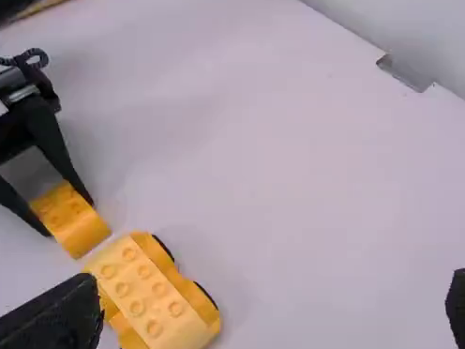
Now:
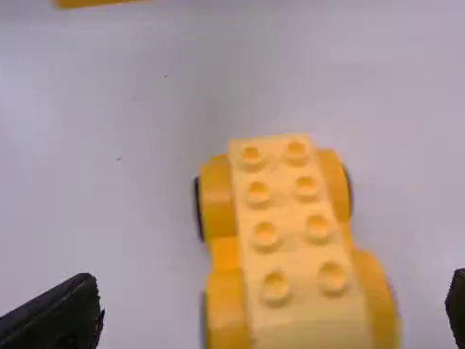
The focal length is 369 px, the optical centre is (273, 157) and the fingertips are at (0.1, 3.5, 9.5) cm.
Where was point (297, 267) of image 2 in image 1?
[158, 313]
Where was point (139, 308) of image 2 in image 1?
out of view
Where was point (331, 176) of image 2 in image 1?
[153, 253]
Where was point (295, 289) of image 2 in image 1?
[162, 323]
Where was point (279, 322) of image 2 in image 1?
[162, 341]
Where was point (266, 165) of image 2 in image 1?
[118, 270]
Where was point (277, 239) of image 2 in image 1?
[143, 306]
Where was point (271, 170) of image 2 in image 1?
[122, 271]
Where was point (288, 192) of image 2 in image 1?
[136, 279]
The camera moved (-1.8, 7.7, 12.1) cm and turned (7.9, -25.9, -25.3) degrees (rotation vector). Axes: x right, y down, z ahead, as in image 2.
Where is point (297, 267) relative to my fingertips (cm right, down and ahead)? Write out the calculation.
Same point in image 1: (158, 313)
Lens distortion: small
Without the rotation = (158, 313) rotated by (-7.9, 25.9, 25.3) degrees = (256, 333)
Disparity in y = 333 - 267 = 66 px
Pixels from centre = 333 - 157 = 176 px
Depth = (focal length * move down - pixels from centre * move ahead) / disparity = (369 * 7.7 - 176 * 12.1) / 66 = (2841.3 - 2129.6) / 66 = 711.7 / 66 = 10.8 cm
Right of the camera = (x - centre x) * depth / focal length = (297 - 273) * 10.8 / 369 = 0.7 cm
Down from the camera = (y - centre y) * depth / focal length = (267 - 157) * 10.8 / 369 = 3.2 cm
Offset = (right, down, depth) - fingertips = (0.7, 3.2, 10.8) - (0.1, 3.5, 9.5) = (0.6, -0.3, 1.3) cm
If I closed now, would that point be between the fingertips? maybe
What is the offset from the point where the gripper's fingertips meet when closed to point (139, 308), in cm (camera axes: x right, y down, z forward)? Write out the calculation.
Same point in image 1: out of view, so can't triangulate
Depth by eye ~ 13.6 cm
Right of the camera = (x - centre x) * depth / focal length = (139 - 273) * 13.6 / 369 = -4.9 cm
Down from the camera = (y - centre y) * depth / focal length = (308 - 157) * 13.6 / 369 = 5.6 cm
Offset = (right, down, depth) - fingertips = (-4.9, 5.6, 13.6) - (0.1, 3.5, 9.5) = (-5.0, 2.1, 4.1) cm
If I closed now, would that point be between the fingertips? no
